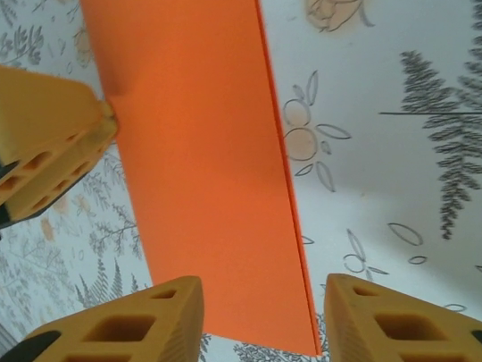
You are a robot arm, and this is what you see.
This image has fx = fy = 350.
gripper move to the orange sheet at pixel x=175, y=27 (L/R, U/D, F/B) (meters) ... 0.033 to the left, 0.060 up, 0.072 forward
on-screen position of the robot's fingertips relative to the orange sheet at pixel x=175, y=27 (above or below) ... below
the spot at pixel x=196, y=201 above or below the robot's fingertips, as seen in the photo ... above
